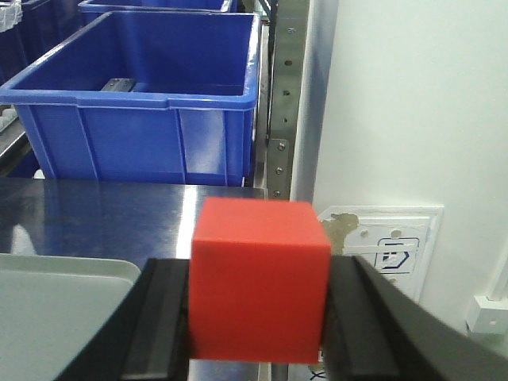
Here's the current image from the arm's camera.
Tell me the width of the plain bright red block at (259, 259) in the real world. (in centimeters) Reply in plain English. Best guess: 3.3 cm.
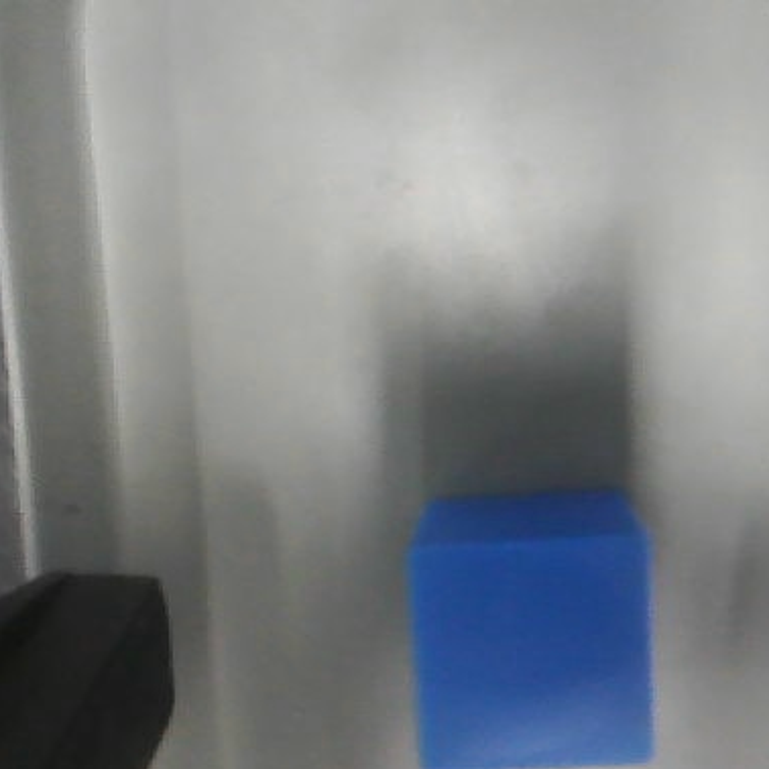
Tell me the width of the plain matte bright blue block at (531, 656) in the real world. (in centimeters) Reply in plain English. Best guess: 3.3 cm.
